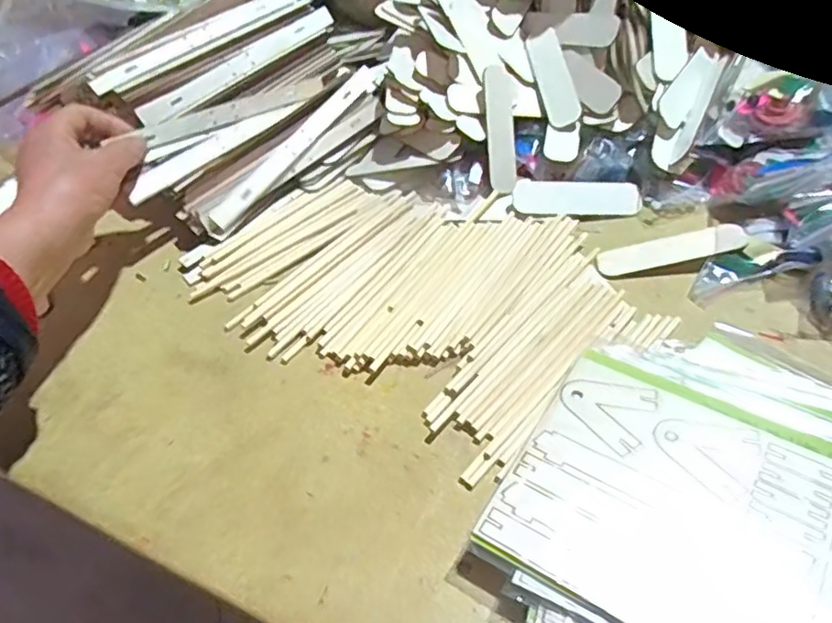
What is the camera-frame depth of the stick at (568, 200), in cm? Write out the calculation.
Edge pixels: (511, 197), (641, 201)
True span parallel to the image plane ≈ 10.6 cm
Span in the image = √((641 - 511)² + (201 - 197)²) = 130 px
Focal length ≈ 630 px
Depth = focal length × true span / span in the image = 630 × 10.6 / 130 = 51.4 cm
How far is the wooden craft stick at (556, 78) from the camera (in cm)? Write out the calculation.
Edge pixels: (538, 35), (569, 125)
True span parallel to the image plane ≈ 8.3 cm
Span in the image = √((569 - 538)² + (125 - 35)²) = 95 px
Depth = focal length × true span / span in the image = 630 × 8.3 / 95 = 55.0 cm
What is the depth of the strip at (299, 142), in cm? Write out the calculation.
Edge pixels: (208, 233), (371, 71)
True span parallel to the image plane ≈ 19.8 cm
Span in the image = √((371 - 208)² + (233 - 71)²) = 230 px
Depth = focal length × true span / span in the image = 630 × 19.8 / 230 = 54.2 cm
